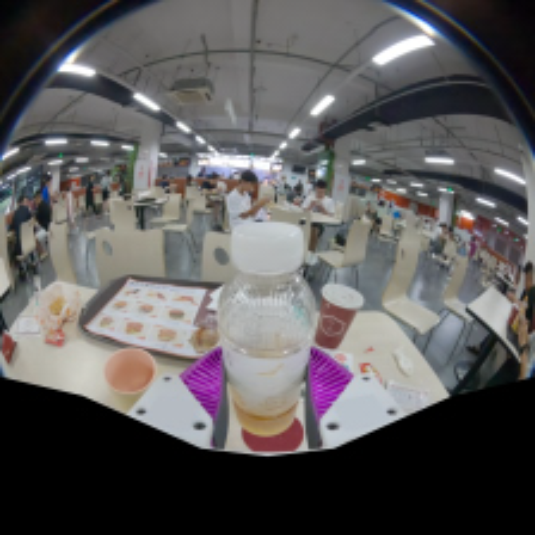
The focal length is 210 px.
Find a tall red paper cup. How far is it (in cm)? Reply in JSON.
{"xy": [340, 304], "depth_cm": 37.4}
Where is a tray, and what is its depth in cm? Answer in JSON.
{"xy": [106, 294], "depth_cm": 44.0}
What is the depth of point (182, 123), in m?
4.71
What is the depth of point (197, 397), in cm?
8.0
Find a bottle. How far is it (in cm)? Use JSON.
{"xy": [266, 314], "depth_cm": 9.4}
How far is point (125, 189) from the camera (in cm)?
549.2
